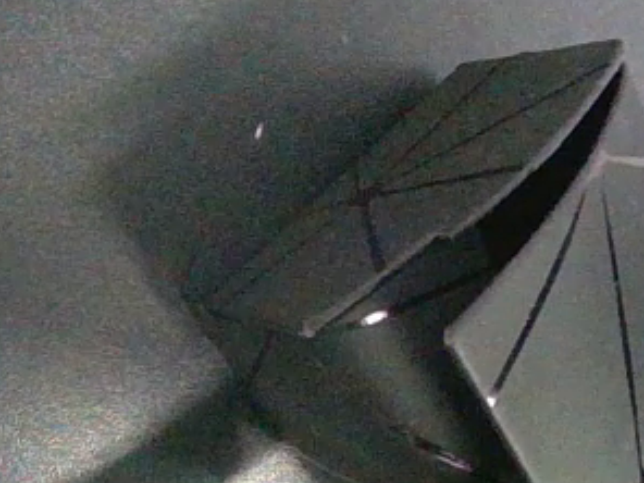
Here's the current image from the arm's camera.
> What's the camera depth reading for the surface at column 473, row 407?
~8.0 centimetres
> please estimate depth for the surface at column 453, row 135
~10.1 centimetres
> Can you tell how far the surface at column 575, row 181 is from the camera?
~8.6 centimetres
> Is the surface at column 436, row 423 nearer than 4 centimetres to the camera or not? Yes or no?
No
> At what distance from the camera does the surface at column 414, row 427 appear?
~8.1 centimetres
